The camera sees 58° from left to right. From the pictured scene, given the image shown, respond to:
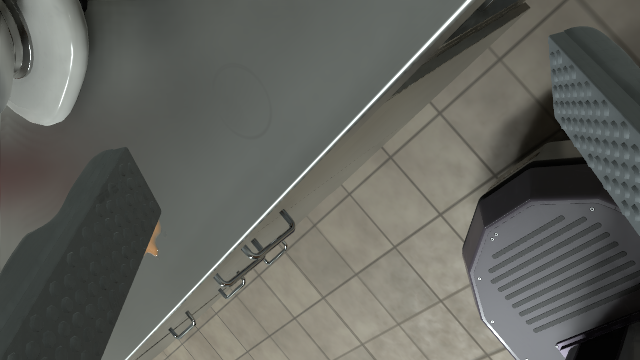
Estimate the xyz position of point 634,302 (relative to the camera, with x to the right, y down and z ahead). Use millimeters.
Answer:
(574, 224, 1060)

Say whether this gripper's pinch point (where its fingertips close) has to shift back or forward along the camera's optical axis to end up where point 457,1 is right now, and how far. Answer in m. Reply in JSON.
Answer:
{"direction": "forward", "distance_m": 0.227}

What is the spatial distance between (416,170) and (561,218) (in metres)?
0.50

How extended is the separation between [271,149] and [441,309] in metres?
1.27

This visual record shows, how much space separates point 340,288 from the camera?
74.10 inches

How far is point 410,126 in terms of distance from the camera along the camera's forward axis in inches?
58.08

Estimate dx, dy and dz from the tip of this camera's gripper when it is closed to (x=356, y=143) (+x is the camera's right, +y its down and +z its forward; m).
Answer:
(0.050, -0.042, 0.719)

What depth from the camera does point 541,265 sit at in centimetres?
113.8

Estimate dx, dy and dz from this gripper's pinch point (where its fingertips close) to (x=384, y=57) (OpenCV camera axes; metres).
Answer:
(0.043, -0.077, 0.274)

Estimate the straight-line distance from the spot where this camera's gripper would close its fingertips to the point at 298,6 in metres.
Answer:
0.32

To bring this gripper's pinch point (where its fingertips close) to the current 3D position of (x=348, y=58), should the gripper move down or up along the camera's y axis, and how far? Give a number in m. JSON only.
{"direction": "up", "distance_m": 0.080}

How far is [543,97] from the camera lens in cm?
125.3

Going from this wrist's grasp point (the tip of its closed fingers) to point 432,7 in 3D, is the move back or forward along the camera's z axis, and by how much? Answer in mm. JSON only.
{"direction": "forward", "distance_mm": 238}

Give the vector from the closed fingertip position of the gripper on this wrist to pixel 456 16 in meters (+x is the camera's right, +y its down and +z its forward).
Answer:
(0.085, -0.095, 0.233)

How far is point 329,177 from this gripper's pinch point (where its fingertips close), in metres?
0.90

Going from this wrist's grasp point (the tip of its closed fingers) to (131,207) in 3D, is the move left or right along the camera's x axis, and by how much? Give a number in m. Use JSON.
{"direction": "left", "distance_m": 0.051}

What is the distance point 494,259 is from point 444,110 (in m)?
0.40

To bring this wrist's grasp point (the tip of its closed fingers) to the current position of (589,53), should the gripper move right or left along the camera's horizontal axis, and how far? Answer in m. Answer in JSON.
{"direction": "right", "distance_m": 0.050}

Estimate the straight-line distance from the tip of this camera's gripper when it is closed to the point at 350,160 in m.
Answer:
0.92

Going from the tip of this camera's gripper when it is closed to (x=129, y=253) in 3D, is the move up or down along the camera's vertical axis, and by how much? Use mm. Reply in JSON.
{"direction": "down", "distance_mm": 29}
